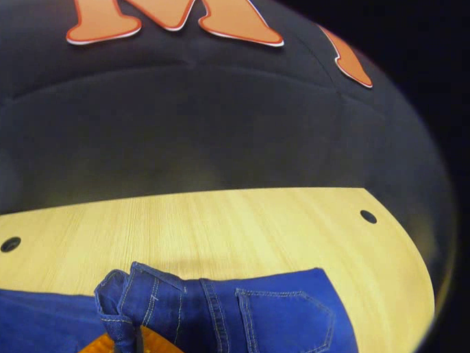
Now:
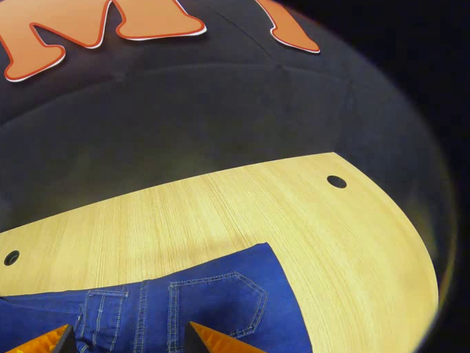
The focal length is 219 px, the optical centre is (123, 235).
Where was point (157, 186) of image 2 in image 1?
[193, 192]
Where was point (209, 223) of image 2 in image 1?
[254, 238]
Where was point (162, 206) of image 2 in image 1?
[199, 214]
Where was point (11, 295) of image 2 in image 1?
[3, 288]
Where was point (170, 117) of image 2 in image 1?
[229, 119]
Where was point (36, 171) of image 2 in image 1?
[65, 150]
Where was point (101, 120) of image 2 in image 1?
[158, 105]
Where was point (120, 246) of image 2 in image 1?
[149, 250]
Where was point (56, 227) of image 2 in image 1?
[69, 220]
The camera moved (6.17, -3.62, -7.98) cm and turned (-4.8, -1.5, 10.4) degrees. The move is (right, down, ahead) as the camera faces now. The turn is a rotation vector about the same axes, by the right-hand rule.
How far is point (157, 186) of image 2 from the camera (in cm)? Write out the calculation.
Same point in image 1: (193, 192)
Lens distortion: too large to triangulate
Estimated depth ≈ 54.1 cm
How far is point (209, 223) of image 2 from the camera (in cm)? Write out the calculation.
Same point in image 1: (254, 238)
Lens distortion: too large to triangulate
Estimated depth ≈ 39.8 cm
